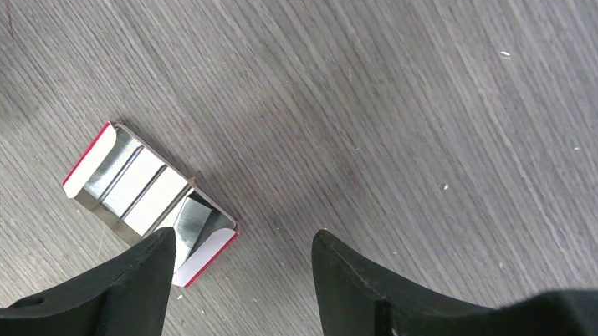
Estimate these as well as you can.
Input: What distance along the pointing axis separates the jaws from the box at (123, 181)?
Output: Around 2.6 centimetres forward.
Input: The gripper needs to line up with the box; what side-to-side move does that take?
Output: Maybe 5.3 centimetres to the left.
